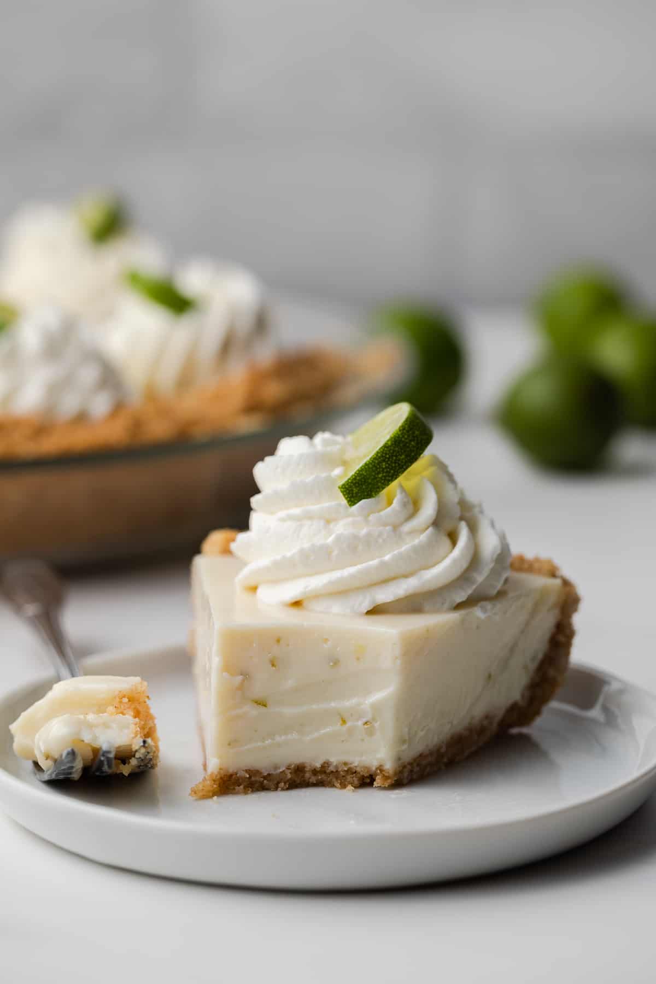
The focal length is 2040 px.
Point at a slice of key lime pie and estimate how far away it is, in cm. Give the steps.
Pixel: (366, 620)
Edge pixels: (192, 791), (496, 528)
Size in pixels = sqrt((496 - 192)^2 + (791 - 528)^2) = 402 px
True size ≈ 10.2 cm
Depth = focal length * true size / size in pixels = 2040 * 10.2 / 402 = 51.8 cm
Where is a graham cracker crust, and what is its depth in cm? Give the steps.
Pixel: (433, 755)
Edge pixels: (194, 796), (568, 649)
Size in pixels = sqrt((568 - 194)^2 + (796 - 649)^2) = 402 px
True size ≈ 10.3 cm
Depth = focal length * true size / size in pixels = 2040 * 10.3 / 402 = 52.3 cm
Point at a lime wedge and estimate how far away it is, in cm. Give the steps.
Pixel: (384, 451)
Edge pixels: (344, 498), (418, 410)
Size in pixels = sqrt((418 - 344)^2 + (498 - 410)^2) = 115 px
True size ≈ 2.9 cm
Depth = focal length * true size / size in pixels = 2040 * 2.9 / 115 = 51.4 cm
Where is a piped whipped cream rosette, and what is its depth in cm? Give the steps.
Pixel: (366, 537)
Edge pixels: (252, 520), (509, 559)
Size in pixels = sqrt((509 - 252)^2 + (559 - 520)^2) = 260 px
True size ≈ 6.7 cm
Depth = focal length * true size / size in pixels = 2040 * 6.7 / 260 = 52.6 cm
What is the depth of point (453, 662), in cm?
51.4
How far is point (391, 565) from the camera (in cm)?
51.4
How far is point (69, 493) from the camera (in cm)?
69.0
